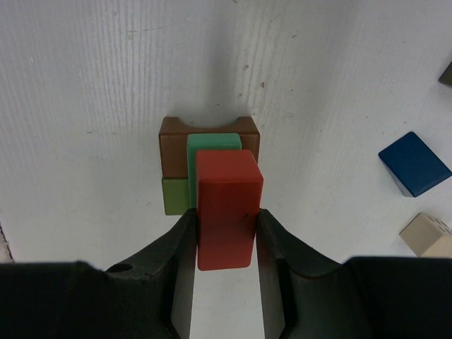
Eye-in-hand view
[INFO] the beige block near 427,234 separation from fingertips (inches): 7.7
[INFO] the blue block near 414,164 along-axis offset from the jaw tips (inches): 2.1
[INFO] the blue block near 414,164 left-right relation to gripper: right
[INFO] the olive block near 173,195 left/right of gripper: left
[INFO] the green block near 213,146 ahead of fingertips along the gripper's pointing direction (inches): 1.1
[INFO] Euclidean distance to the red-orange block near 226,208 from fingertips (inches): 0.7
